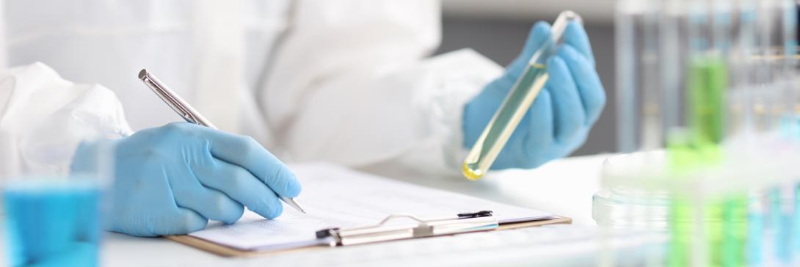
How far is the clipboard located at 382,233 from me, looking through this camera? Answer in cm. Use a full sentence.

The depth of the clipboard located at 382,233 is 75.6 centimetres.

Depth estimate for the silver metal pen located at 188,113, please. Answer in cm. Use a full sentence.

The silver metal pen located at 188,113 has a depth from the camera of 81.0 centimetres.

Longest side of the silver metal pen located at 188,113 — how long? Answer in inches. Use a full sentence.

Judging from the image, the silver metal pen located at 188,113 is about 5.0 inches long.

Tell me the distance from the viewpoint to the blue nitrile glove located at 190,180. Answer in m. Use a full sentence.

The camera sees the blue nitrile glove located at 190,180 at a depth of 0.783 metres.

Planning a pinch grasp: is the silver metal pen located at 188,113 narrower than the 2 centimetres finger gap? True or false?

true

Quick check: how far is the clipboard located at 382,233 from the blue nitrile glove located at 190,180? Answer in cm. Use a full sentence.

The direct distance between the clipboard located at 382,233 and the blue nitrile glove located at 190,180 works out to 11.7 centimetres.

